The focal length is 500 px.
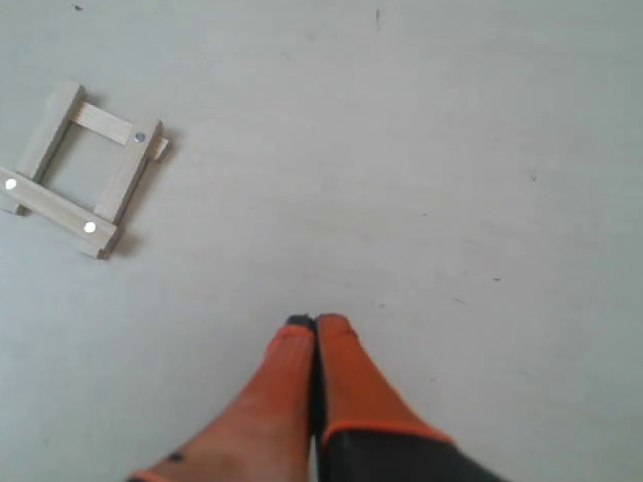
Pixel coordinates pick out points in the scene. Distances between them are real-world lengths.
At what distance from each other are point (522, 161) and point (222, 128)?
0.222m

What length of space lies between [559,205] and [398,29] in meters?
0.187

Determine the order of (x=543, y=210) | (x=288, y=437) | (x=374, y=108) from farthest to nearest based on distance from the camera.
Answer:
(x=374, y=108) > (x=543, y=210) > (x=288, y=437)

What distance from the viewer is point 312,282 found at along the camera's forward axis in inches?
13.37

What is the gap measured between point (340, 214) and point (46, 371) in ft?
0.720

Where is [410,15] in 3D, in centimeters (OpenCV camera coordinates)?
(7.2, -18.4, 40.5)

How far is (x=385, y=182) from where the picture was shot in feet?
1.177

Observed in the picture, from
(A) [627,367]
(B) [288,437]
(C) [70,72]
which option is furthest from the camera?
(C) [70,72]

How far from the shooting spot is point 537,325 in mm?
319

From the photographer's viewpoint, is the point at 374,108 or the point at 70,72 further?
the point at 70,72

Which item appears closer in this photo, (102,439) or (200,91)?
(102,439)

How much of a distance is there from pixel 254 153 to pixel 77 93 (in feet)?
0.489

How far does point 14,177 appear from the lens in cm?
37.0

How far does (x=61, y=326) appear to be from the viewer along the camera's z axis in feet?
1.124

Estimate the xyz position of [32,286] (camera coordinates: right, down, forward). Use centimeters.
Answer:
(-20.1, 3.2, 35.4)

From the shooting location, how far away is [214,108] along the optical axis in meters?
0.391

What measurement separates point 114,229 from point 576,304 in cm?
30.9

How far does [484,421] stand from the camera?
303 millimetres

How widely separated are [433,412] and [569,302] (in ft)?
0.363

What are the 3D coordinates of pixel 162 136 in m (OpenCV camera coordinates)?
(-0.123, -0.081, 0.386)

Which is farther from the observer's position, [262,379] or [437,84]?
[437,84]

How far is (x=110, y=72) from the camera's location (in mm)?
410

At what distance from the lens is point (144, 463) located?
1.018ft
